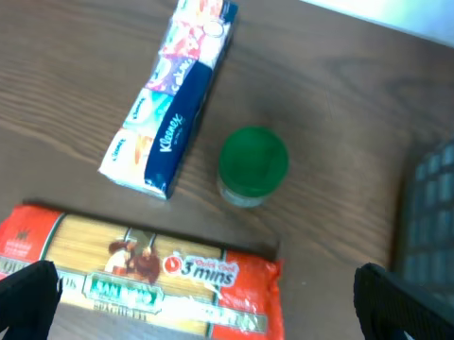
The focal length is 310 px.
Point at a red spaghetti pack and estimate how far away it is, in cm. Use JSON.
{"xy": [194, 287], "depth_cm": 30.2}
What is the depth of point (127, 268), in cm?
30.8
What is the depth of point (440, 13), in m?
0.408
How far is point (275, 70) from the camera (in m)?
0.420
